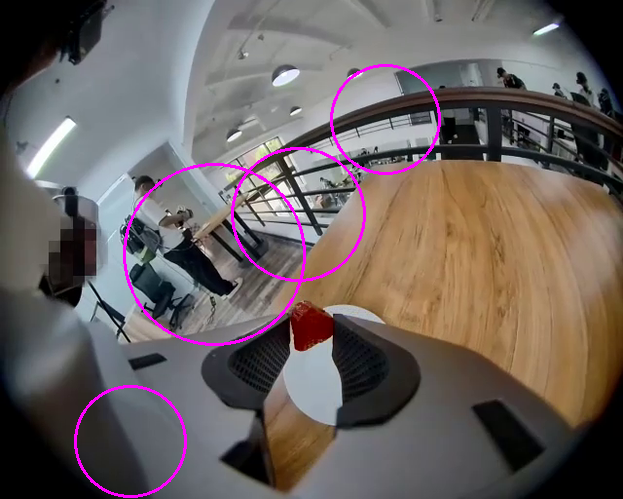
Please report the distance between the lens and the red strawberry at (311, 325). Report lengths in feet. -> 0.3
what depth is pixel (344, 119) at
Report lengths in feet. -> 1.8
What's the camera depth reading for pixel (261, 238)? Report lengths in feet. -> 7.6
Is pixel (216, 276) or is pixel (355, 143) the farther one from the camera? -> pixel (355, 143)
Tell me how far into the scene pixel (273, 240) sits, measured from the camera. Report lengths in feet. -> 7.0
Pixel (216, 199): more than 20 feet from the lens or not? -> No.
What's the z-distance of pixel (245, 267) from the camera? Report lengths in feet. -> 6.6
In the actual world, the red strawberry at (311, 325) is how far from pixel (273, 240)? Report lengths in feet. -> 6.9
